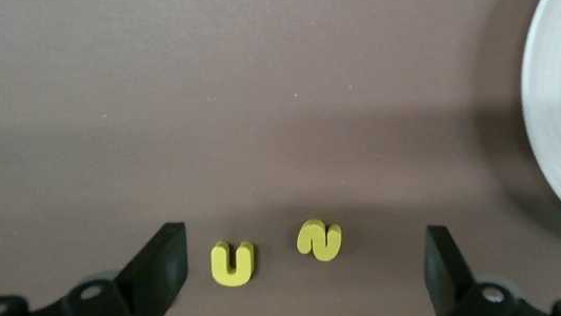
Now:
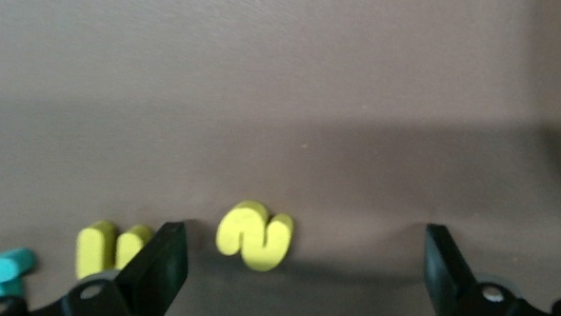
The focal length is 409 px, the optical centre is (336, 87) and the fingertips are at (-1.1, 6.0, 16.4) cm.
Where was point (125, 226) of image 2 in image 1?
[236, 243]
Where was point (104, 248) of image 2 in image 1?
[227, 259]
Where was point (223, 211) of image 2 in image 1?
[298, 226]
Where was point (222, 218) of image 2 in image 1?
[299, 231]
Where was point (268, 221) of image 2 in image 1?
[326, 230]
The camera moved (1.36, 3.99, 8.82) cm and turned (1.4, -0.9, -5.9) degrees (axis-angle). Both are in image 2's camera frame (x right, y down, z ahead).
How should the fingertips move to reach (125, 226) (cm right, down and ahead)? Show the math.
Match in image 1: (236, 243)
Lens distortion: small
Without the rotation = (236, 243) rotated by (-1.4, 0.9, 5.9) degrees = (226, 243)
Shift in x = 226 - 125 = 101 px
Pixels from centre = 226 - 336 = -110 px
Depth = (focal length * move right - pixels from centre * move ahead) / shift = (409 * 1.36 - (-110) * 8.82) / 101 = (556.24 - (-970.2)) / 101 = 1526.44 / 101 = 15.1 cm
Right of the camera = (x - centre x) * depth / focal length = (125 - 336) * 15.1 / 409 = -7.8 cm
Down from the camera = (y - centre y) * depth / focal length = (226 - 87) * 15.1 / 409 = 5.1 cm
From the fingertips = (right, down, depth) - fingertips = (-7.8, 5.1, 15.1) - (-1.1, 6.0, 16.4) = (-6.7, -0.9, -1.3) cm
Between the fingers? no
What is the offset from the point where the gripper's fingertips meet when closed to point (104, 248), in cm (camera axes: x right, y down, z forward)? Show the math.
Match in image 1: (227, 259)
Lens distortion: small
Without the rotation = (227, 259) rotated by (-1.4, 0.9, 5.9) degrees = (215, 258)
Shift in x = 215 - 104 = 111 px
Pixels from centre = 215 - 336 = -121 px
Depth = (focal length * move right - pixels from centre * move ahead) / shift = (409 * 1.36 - (-121) * 8.82) / 111 = (556.24 - (-1067.22)) / 111 = 1623.46 / 111 = 14.6 cm
Right of the camera = (x - centre x) * depth / focal length = (104 - 336) * 14.6 / 409 = -8.3 cm
Down from the camera = (y - centre y) * depth / focal length = (248 - 87) * 14.6 / 409 = 5.7 cm
From the fingertips = (right, down, depth) - fingertips = (-8.3, 5.7, 14.6) - (-1.1, 6.0, 16.4) = (-7.2, -0.3, -1.8) cm
Between the fingers? no
